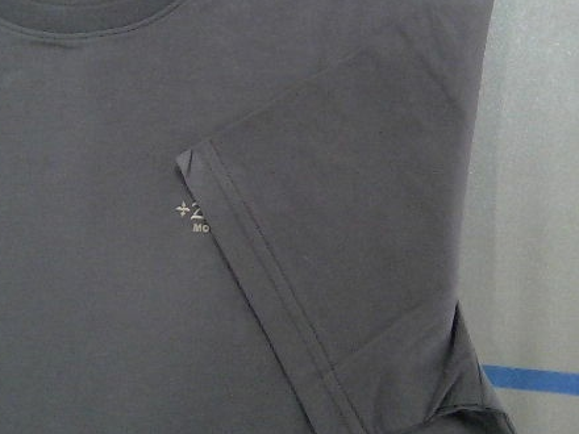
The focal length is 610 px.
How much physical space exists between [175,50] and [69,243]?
0.122m

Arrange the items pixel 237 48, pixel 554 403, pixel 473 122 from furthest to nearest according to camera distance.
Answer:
pixel 237 48 → pixel 473 122 → pixel 554 403

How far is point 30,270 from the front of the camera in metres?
0.331

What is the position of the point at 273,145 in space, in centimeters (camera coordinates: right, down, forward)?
(-0.9, -3.8, 32.1)

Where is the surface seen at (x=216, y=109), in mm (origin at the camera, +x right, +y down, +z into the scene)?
(-40, -58, 329)

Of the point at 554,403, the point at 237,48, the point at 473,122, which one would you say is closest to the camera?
the point at 554,403

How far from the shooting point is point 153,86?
33.6 cm

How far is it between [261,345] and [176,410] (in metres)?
0.054

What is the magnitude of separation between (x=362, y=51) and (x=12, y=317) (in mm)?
237

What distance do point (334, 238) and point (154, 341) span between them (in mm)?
108

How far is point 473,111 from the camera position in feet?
1.013

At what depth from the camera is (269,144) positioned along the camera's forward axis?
0.321m

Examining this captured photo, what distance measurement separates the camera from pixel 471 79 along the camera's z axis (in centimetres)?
31.1

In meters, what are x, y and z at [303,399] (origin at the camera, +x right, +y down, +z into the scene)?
(0.007, 0.089, 0.299)

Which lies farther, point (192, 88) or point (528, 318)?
point (192, 88)

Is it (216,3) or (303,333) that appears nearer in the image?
(303,333)

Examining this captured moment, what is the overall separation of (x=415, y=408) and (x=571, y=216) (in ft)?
0.390

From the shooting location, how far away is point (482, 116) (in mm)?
309

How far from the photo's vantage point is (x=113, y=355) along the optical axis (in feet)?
1.044

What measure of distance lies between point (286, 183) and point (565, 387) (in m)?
0.164

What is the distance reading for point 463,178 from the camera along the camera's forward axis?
0.306 meters

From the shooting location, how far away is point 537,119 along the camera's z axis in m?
0.305
